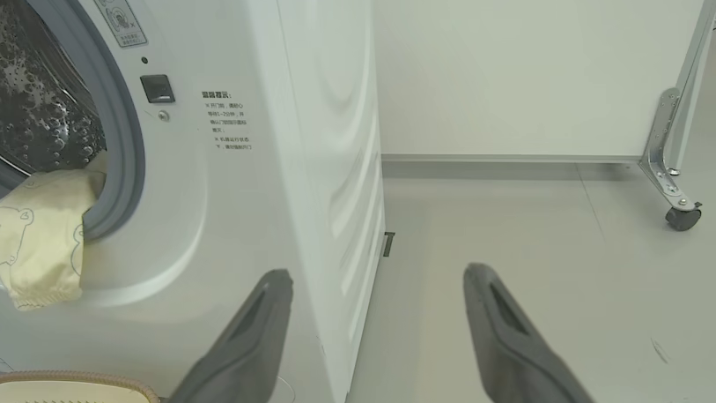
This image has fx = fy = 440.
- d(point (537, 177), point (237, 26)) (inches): 36.1
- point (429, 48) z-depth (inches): 35.1
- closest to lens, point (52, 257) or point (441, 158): point (52, 257)
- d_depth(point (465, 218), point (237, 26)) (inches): 25.7
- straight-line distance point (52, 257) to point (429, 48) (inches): 28.7
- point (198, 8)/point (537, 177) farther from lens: point (537, 177)
